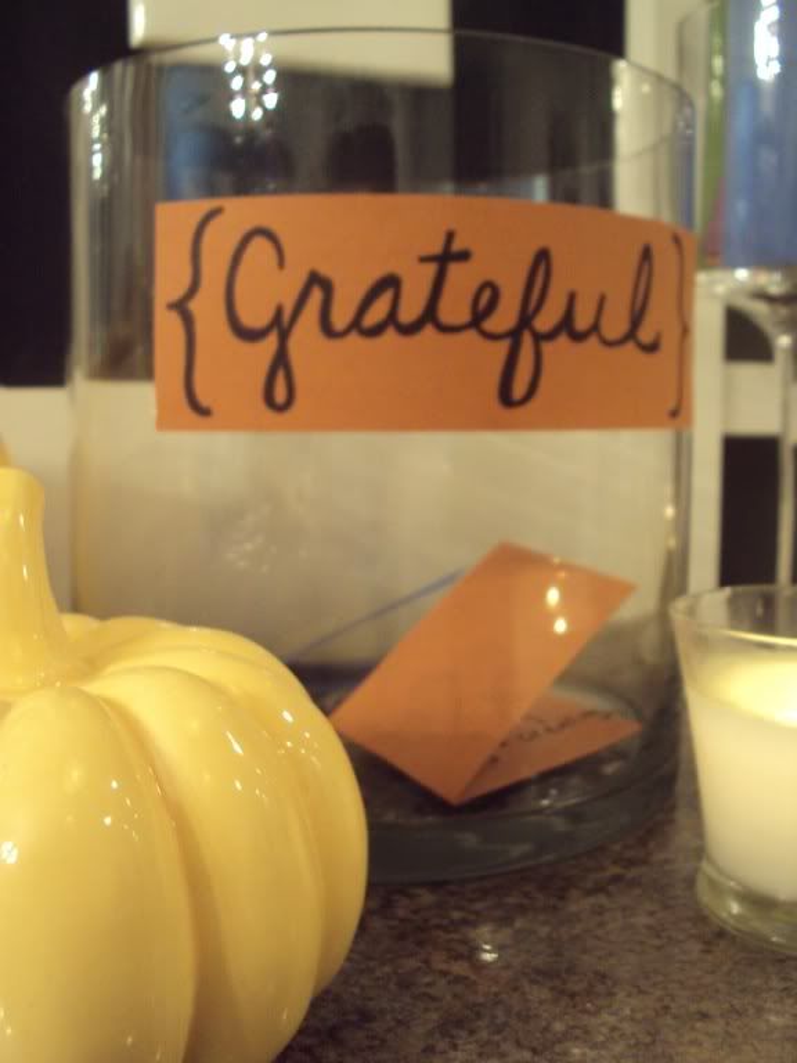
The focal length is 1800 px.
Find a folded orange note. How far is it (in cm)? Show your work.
Position in the image: (487, 677)
Edges: (390, 763), (612, 577)
Span in the image = sqrt((612 - 390)^2 + (763 - 577)^2) = 290 px
Real span ≈ 7.3 cm
Distance from the camera = focal length * real span / span in the image = 1800 * 7.3 / 290 = 45.3 cm
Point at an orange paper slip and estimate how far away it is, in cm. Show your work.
Position in the image: (419, 314)
Edges: (154, 310), (689, 323)
Span in the image = sqrt((689 - 154)^2 + (323 - 310)^2) = 535 px
Real span ≈ 12.6 cm
Distance from the camera = focal length * real span / span in the image = 1800 * 12.6 / 535 = 42.4 cm
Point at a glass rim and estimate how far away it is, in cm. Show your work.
Position in the image: (395, 31)
Edges: (85, 75), (682, 86)
Span in the image = sqrt((682 - 85)^2 + (86 - 75)^2) = 597 px
Real span ≈ 15.2 cm
Distance from the camera = focal length * real span / span in the image = 1800 * 15.2 / 597 = 45.8 cm
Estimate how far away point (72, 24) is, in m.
0.558
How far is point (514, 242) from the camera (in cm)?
42.7
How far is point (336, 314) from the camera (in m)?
0.420
